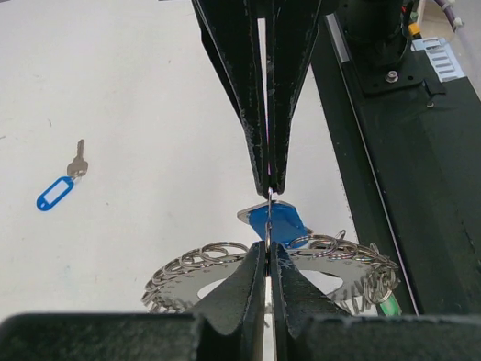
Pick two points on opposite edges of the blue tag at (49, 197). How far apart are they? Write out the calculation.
Actual span: about 5.0 cm
Edges: (38, 208), (71, 178)
Span in pixels = sqrt((71 - 38)^2 + (208 - 178)^2) = 45 px
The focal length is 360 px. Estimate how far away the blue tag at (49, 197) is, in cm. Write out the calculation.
Distance from the camera = focal length * actual span / span in pixels = 360 * 5.0 / 45 = 40.0 cm
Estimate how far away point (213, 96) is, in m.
0.445
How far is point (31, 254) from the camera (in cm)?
38.7
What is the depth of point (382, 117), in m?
0.398
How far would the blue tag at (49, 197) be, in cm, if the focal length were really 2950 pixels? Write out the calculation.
Distance from the camera = focal length * actual span / span in pixels = 2950 * 5.0 / 45 = 327.8 cm
